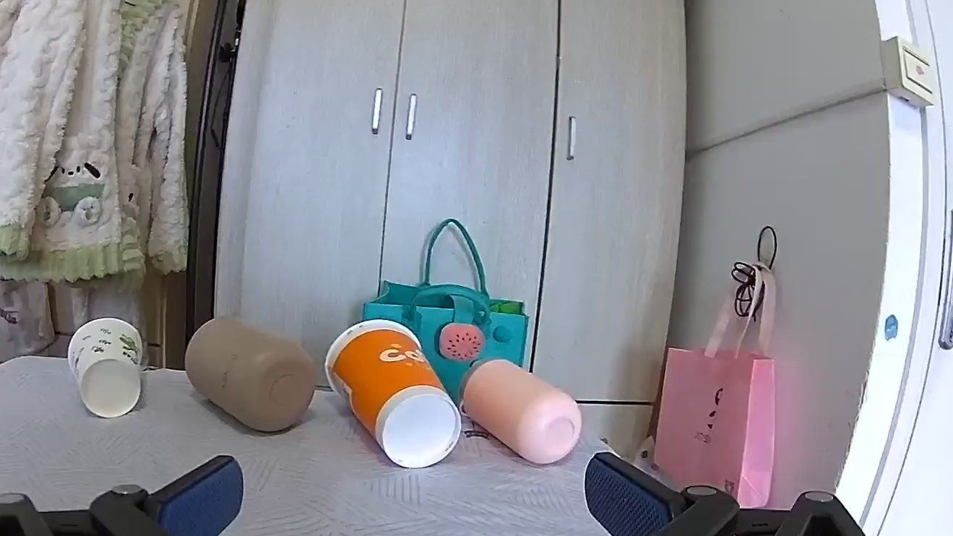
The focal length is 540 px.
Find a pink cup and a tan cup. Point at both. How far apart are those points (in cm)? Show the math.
Pink cup: pixel (532, 416), depth ≈ 38.7 cm
Tan cup: pixel (246, 370), depth ≈ 38.1 cm
Difference across the image ≈ 21.2 cm
Depth difference = 38.7 - 38.1 = 0.6 cm
Straight-line distance = √(difference across the image² + depth difference²) = √(21.2² + 0.6²) = 21.2 cm
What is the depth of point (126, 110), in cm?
82.2
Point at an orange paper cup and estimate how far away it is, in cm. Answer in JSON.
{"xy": [378, 368], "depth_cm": 40.5}
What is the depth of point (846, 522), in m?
0.065
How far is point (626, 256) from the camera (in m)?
1.156
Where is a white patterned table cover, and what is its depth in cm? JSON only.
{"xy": [334, 527], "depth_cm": 28.1}
